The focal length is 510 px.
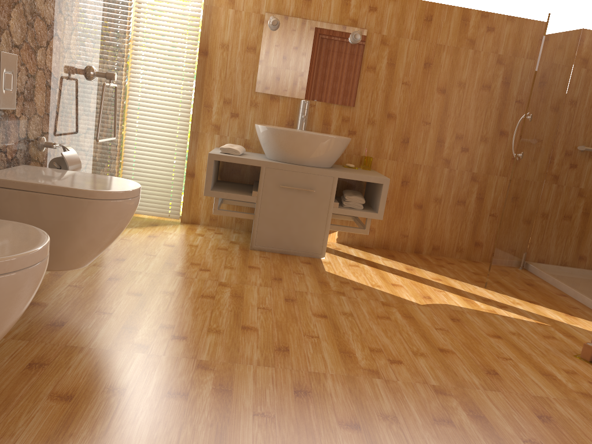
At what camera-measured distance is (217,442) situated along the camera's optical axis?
1.36m

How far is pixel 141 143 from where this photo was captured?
141 inches

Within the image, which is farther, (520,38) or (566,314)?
(520,38)

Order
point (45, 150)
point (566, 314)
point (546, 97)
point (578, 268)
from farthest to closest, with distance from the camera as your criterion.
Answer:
point (578, 268)
point (546, 97)
point (566, 314)
point (45, 150)

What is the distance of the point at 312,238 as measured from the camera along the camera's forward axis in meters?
3.26

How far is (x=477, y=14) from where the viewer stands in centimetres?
351

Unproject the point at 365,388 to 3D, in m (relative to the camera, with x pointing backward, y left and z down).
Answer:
(-1.75, -0.24, 0.57)

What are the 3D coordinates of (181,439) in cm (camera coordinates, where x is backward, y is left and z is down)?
(-135, 30, 57)

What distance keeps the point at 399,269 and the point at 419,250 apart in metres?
0.58

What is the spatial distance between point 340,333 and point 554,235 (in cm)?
248

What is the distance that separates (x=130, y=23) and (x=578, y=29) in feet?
9.81

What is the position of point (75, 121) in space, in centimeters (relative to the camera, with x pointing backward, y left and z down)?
(-261, 112, -51)

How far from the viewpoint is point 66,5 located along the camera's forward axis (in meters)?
2.31

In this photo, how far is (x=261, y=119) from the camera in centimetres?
357

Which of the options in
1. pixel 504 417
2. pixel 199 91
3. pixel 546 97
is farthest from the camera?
pixel 199 91

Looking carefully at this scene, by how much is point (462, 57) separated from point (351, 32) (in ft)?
2.63

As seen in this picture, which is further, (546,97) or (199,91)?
(199,91)

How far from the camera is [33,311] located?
6.40 ft

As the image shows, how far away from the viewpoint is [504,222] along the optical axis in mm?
3087

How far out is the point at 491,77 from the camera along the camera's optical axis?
142 inches

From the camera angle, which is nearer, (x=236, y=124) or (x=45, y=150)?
(x=45, y=150)

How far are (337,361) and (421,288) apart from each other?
121 cm

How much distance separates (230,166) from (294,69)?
805 millimetres
